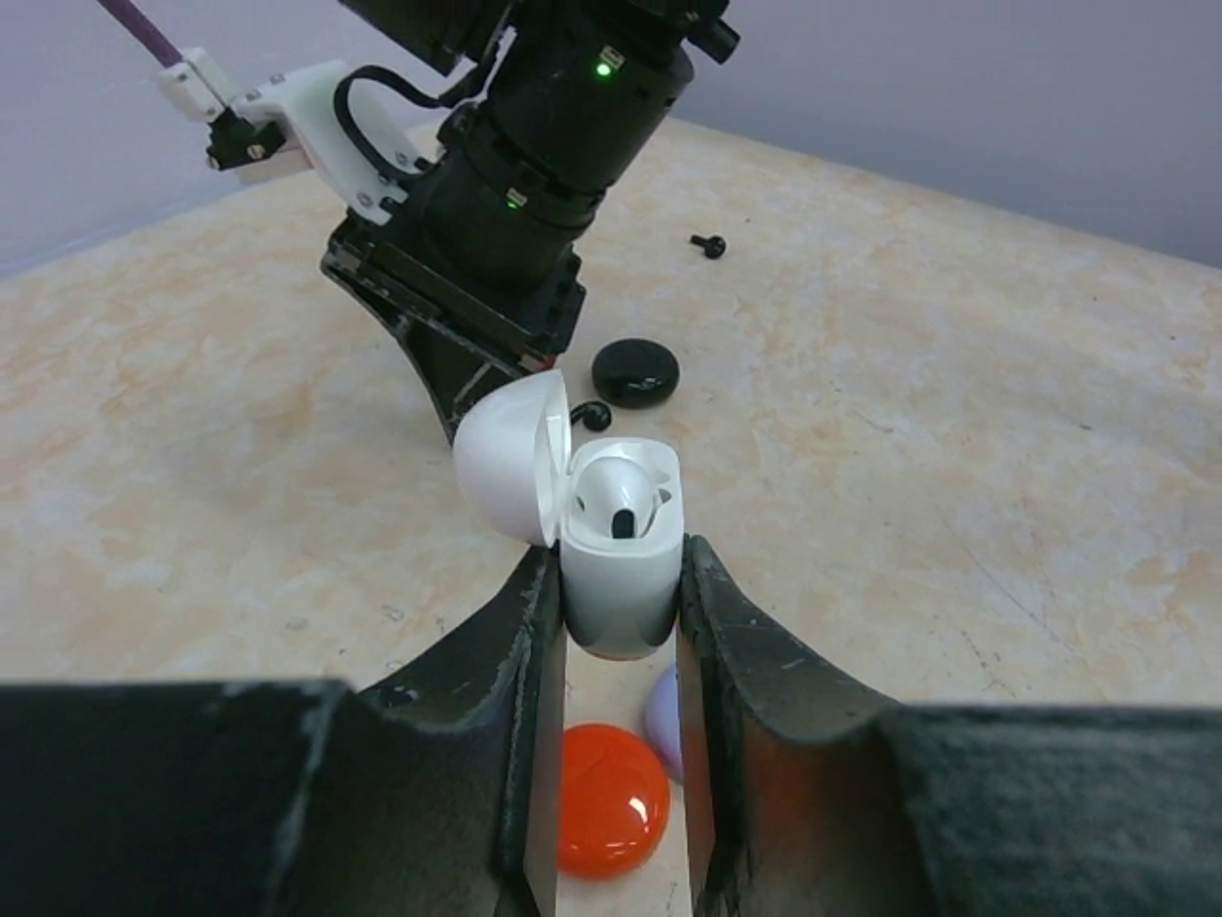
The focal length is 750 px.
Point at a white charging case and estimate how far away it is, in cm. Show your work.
Location: (545, 495)
Opposite edges: (502, 388), (674, 610)
Size in pixels = sqrt((674 - 502)^2 + (610 - 388)^2) = 281 px
Physical size ≈ 4.7 cm
Distance from the camera = focal length * physical size / size in pixels = 750 * 4.7 / 281 = 12.5 cm
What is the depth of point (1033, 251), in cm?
58.4
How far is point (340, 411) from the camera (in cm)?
39.9
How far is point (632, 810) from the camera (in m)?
0.236
